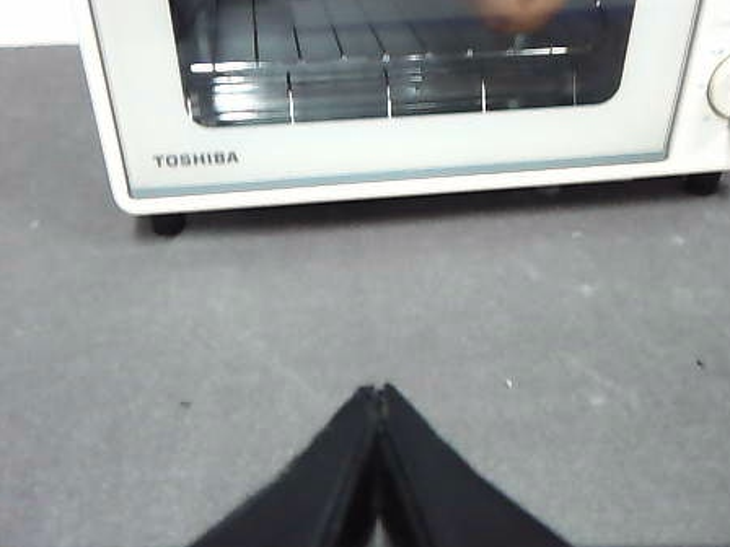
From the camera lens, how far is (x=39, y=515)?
0.26 meters

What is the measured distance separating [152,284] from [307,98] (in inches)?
4.75

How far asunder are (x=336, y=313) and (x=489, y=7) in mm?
164

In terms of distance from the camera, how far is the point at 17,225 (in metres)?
0.42

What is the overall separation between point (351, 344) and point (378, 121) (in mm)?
118

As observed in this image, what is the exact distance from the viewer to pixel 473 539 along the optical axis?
80mm

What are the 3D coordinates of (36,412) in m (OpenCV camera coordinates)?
(-0.130, 0.055, 0.297)

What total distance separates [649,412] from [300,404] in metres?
0.14

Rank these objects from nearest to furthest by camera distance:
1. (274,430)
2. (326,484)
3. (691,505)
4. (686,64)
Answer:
(326,484) → (691,505) → (274,430) → (686,64)

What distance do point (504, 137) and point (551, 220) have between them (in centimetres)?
6.3

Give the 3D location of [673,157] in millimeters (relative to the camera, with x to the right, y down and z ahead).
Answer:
(170, -64, 405)

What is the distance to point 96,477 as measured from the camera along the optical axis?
10.64 inches

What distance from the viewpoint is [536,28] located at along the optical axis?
361mm

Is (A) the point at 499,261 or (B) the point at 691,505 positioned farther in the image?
(A) the point at 499,261

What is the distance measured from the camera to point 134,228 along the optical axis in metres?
0.42

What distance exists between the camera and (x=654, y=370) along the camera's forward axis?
0.31m

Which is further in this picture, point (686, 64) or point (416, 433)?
point (686, 64)

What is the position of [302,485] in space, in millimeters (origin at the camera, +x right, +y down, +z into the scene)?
(-8, 27, 93)

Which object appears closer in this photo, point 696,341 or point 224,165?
point 696,341

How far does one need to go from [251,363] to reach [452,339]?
0.09m

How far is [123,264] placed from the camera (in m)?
0.39

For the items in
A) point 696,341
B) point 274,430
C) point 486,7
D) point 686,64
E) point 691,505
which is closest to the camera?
point 691,505

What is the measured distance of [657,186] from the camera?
1.491 ft
